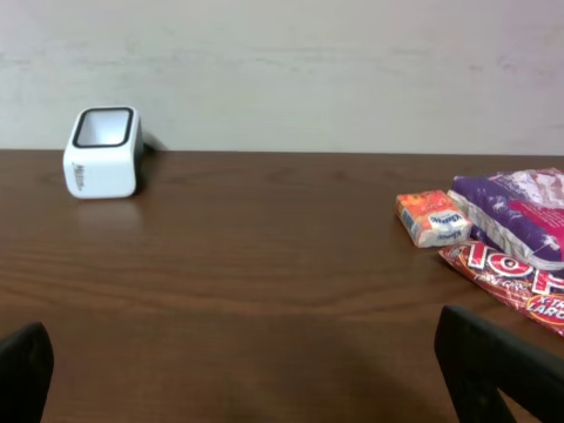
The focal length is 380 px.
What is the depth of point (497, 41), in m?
0.505
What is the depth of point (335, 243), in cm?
40.2
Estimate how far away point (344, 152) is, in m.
0.601
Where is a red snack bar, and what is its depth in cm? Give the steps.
Pixel: (551, 300)
Endpoints: (522, 311), (547, 271)
Size in the image = √((547 − 522)² + (311 − 271)²) = 47 px
Actual size ≈ 4.0 cm
Depth = focal length × actual size / size in the image = 380 × 4.0 / 47 = 32.3 cm
